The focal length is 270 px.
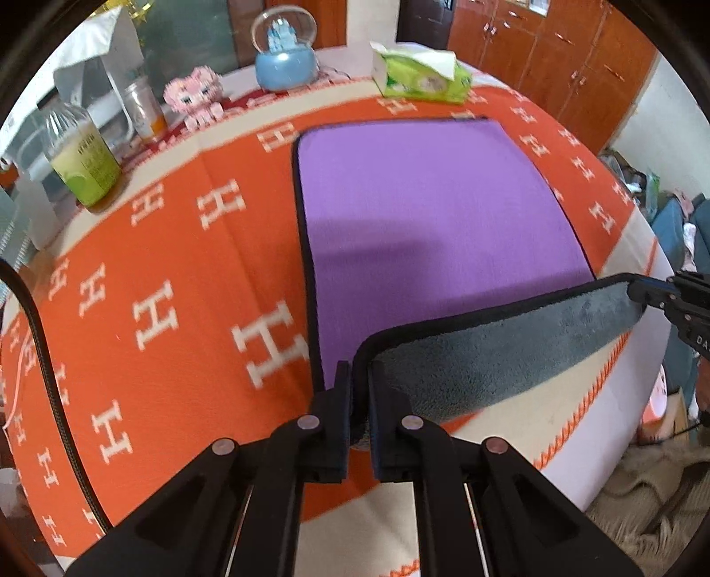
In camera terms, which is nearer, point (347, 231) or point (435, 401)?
point (435, 401)

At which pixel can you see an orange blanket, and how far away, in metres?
(178, 284), 0.193 metres

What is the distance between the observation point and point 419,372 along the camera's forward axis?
131mm

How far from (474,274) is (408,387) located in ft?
0.379

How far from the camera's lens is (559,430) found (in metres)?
0.154

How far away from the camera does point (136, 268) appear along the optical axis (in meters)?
0.198

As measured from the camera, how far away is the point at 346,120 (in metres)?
0.285

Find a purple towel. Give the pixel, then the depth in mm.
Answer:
[426, 213], 220 mm

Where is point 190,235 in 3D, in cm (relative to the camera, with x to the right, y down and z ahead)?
(-14.9, -6.0, 21.2)

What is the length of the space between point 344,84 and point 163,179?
0.302 metres

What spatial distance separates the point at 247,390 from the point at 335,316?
0.078m

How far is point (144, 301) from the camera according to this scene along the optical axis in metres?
0.186

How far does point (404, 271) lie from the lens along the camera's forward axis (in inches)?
7.79

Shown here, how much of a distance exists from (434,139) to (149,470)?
1.384 feet

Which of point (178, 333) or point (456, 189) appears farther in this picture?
point (456, 189)

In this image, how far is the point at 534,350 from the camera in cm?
14.1

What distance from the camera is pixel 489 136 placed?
27.4cm

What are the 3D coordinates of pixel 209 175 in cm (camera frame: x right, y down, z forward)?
(-15.6, -13.5, 24.3)

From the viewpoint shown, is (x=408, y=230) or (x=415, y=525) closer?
(x=415, y=525)
